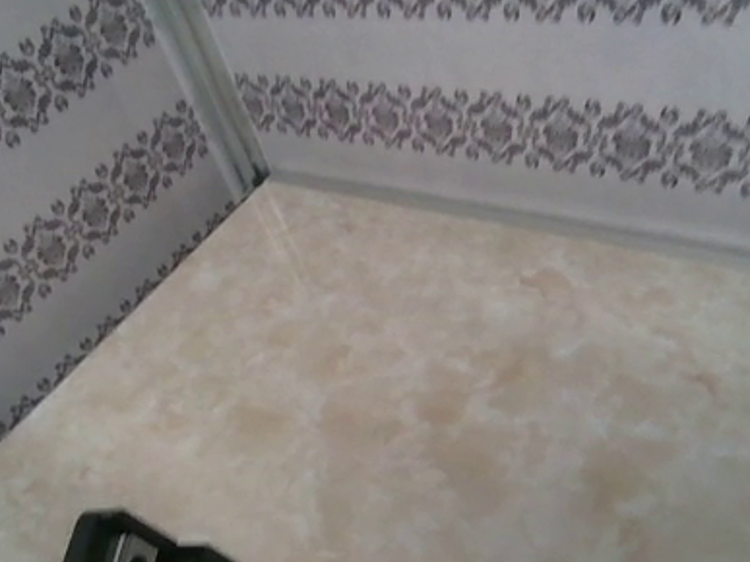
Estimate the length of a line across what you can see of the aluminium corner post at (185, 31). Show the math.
True size ≈ 5.0 cm
Opposite edges: (162, 42), (206, 22)
Apparent size = √((206 − 162)² + (42 − 22)²) = 48 px
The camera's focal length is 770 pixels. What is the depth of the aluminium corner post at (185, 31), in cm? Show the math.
Depth = focal length × true size ÷ apparent size = 770 × 5.0 ÷ 48 = 80.2 cm
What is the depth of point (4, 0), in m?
0.648
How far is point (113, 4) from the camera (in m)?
0.726
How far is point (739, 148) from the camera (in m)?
0.544
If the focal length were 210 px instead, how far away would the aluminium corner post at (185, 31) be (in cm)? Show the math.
Depth = focal length × true size ÷ apparent size = 210 × 5.0 ÷ 48 = 21.9 cm
